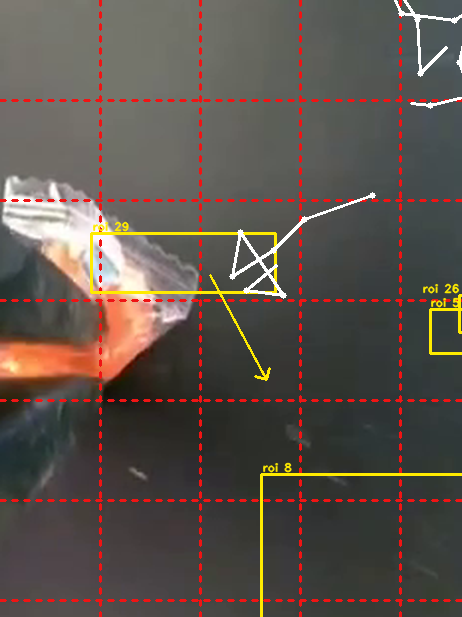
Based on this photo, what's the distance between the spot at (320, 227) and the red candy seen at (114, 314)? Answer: Estimated: 3.7 centimetres.
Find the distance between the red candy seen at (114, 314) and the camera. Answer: That's 10.0 centimetres.
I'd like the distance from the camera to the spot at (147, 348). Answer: Estimated at 9.6 centimetres.
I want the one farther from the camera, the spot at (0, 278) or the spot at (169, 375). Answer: The spot at (169, 375) is the farther one.
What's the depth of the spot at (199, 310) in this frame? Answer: It's roughly 9.0 centimetres from the lens.
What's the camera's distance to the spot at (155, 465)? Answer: Somewhere near 9.2 centimetres.
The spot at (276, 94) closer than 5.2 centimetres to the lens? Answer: no
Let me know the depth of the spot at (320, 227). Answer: The depth is 8.0 centimetres.
